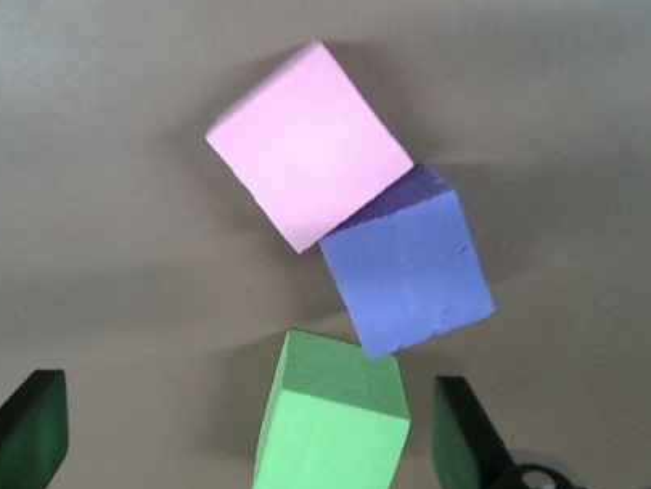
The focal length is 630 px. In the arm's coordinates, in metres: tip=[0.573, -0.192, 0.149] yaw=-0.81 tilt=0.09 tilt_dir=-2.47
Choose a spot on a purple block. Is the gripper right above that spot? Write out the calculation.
Purple block: pixel (410, 264)
Spot straight below the gripper: (271, 237)
Gap right in the picture: about 0.059 m
Gap up in the picture: about 0.004 m
Picture right, in the arm's axes = (cos(yaw), sin(yaw)) = (cos(-0.81), sin(-0.81)) = (0.689, -0.724)
Picture up, in the arm's axes = (-sin(yaw), cos(yaw)) = (0.724, 0.689)
Move = gap right * picture right + gap up * picture up = 0.059 * (0.689, -0.724) + 0.004 * (0.724, 0.689) = (0.044, -0.040) m
New position = tip + move = (0.573, -0.192) + (0.044, -0.040) = (0.617, -0.232) m
Length of the move = sqrt(0.044^2 + (-0.040)^2) = 0.059 m
Lined up (within 0.02 m)? 0.059 >= 0.02, so no
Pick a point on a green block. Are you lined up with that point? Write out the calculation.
Green block: pixel (330, 428)
Spot straight below the gripper: (271, 237)
Gap right in the picture: about 0.025 m
Gap up in the picture: about -0.074 m
Picture right, in the arm's axes = (cos(yaw), sin(yaw)) = (cos(-0.81), sin(-0.81)) = (0.689, -0.724)
Picture up, in the arm's axes = (-sin(yaw), cos(yaw)) = (0.724, 0.689)
Move = gap right * picture right + gap up * picture up = 0.025 * (0.689, -0.724) + (-0.074) * (0.724, 0.689) = (-0.036, -0.069) m
New position = tip + move = (0.573, -0.192) + (-0.036, -0.069) = (0.537, -0.261) m
Length of the move = sqrt((-0.036)^2 + (-0.069)^2) = 0.078 m
Lined up (within 0.02 m)? 0.078 >= 0.02, so no
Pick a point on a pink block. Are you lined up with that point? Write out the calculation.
Pink block: pixel (311, 143)
Spot straight below the gripper: (271, 237)
Gap right in the picture: about 0.019 m
Gap up in the picture: about 0.056 m
Picture right, in the arm's axes = (cos(yaw), sin(yaw)) = (cos(-0.81), sin(-0.81)) = (0.689, -0.724)
Picture up, in the arm's axes = (-sin(yaw), cos(yaw)) = (0.724, 0.689)
Move = gap right * picture right + gap up * picture up = 0.019 * (0.689, -0.724) + 0.056 * (0.724, 0.689) = (0.054, 0.025) m
New position = tip + move = (0.573, -0.192) + (0.054, 0.025) = (0.627, -0.167) m
Length of the move = sqrt(0.054^2 + 0.025^2) = 0.060 m
Lined up (within 0.02 m)? 0.060 >= 0.02, so no
